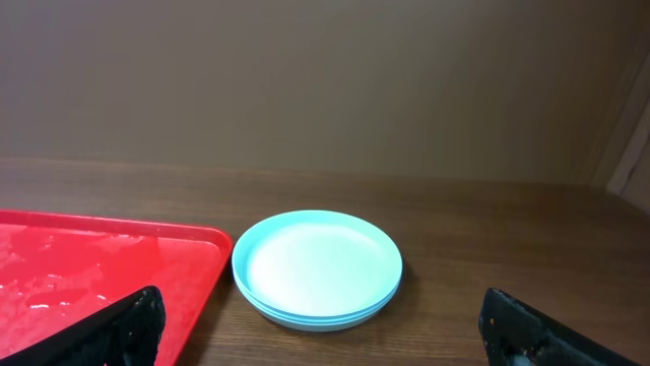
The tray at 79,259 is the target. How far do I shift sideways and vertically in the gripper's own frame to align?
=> Left: 11.0 inches and down: 6.5 inches.
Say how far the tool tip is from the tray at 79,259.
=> 15.7 inches.
